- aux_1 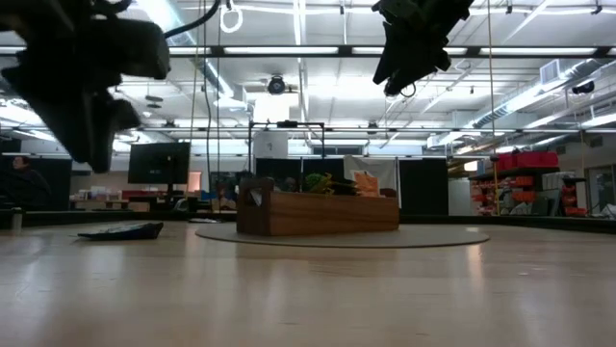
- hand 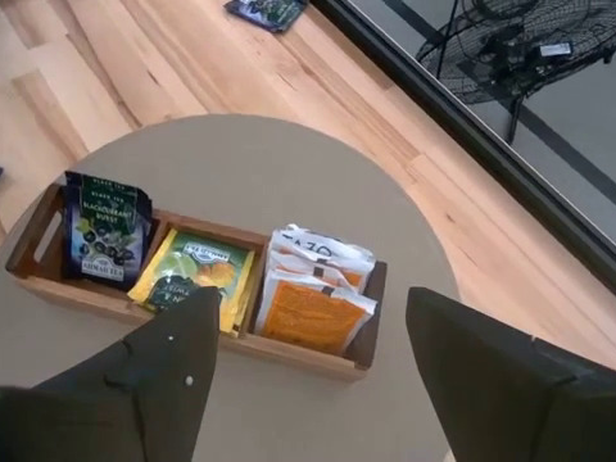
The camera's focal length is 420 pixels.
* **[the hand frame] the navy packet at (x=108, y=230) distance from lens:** 0.298 metres
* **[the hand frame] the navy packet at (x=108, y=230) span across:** 0.063 metres
